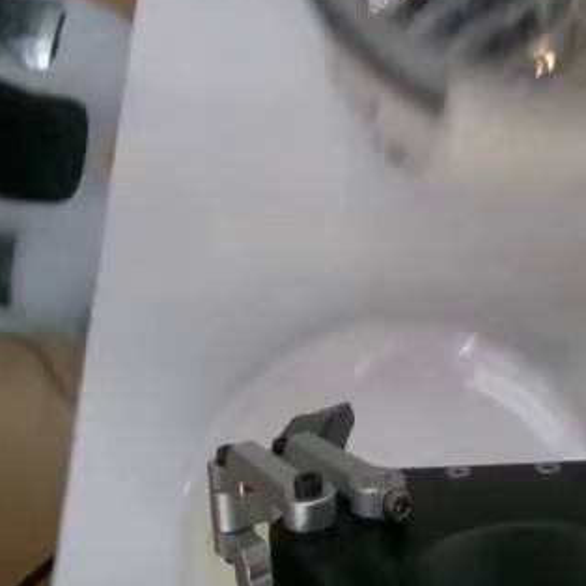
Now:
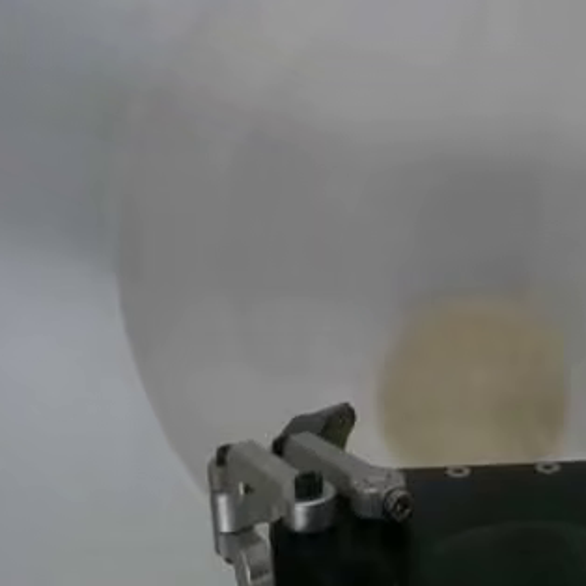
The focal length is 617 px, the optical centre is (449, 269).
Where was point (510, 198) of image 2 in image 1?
hidden
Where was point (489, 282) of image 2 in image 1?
hidden
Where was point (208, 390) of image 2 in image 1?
out of view
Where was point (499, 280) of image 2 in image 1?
hidden
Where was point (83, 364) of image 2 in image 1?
out of view
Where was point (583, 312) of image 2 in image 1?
hidden
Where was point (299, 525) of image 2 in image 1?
on the gripper
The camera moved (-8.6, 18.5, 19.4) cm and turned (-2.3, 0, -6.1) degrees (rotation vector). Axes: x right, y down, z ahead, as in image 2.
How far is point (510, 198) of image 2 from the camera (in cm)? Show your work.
Match in image 1: hidden, so can't triangulate
Estimated depth ~ 27.2 cm
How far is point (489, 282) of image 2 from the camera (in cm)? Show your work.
Match in image 1: hidden, so can't triangulate
Estimated depth ~ 26.9 cm
